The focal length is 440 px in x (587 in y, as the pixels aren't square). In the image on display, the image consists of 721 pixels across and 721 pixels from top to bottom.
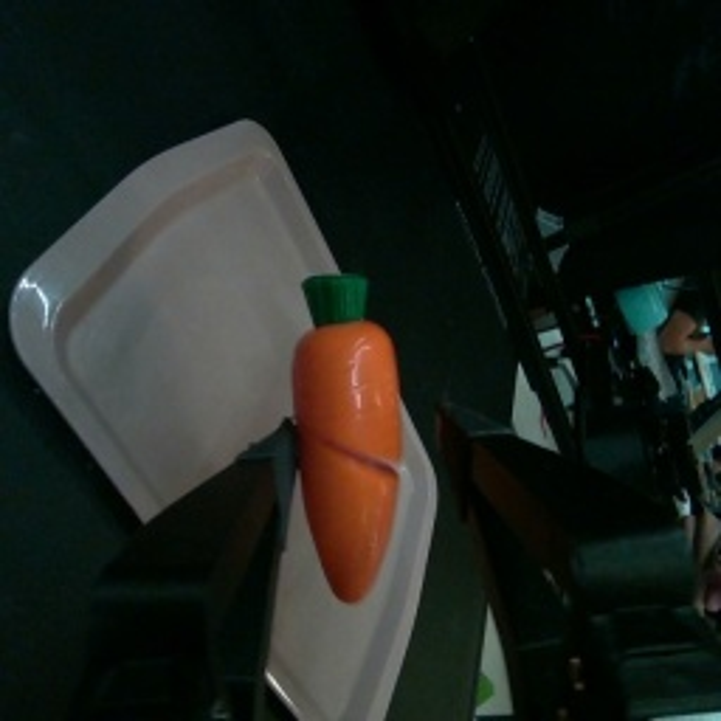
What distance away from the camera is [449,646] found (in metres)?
0.340

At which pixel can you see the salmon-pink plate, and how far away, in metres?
(159, 314), 0.205 metres

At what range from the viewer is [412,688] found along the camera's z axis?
11.83 inches

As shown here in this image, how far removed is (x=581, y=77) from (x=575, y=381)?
0.361 metres

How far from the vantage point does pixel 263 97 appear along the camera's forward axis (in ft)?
0.933

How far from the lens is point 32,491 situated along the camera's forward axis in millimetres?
160

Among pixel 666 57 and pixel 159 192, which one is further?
pixel 666 57

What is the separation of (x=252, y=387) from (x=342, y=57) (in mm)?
239

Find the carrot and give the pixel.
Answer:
[353, 494]

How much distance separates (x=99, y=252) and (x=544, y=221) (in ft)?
2.323

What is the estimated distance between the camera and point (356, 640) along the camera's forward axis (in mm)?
261

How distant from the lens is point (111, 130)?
8.04 inches

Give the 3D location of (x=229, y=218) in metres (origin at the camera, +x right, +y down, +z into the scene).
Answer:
(-0.073, -0.061, 0.244)

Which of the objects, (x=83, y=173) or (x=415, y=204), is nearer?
(x=83, y=173)

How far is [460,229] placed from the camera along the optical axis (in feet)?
1.625

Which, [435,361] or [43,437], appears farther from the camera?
[435,361]

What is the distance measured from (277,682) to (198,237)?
0.560 ft

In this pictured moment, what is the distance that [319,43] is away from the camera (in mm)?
342

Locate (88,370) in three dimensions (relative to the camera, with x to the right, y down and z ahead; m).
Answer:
(-0.111, 0.002, 0.178)
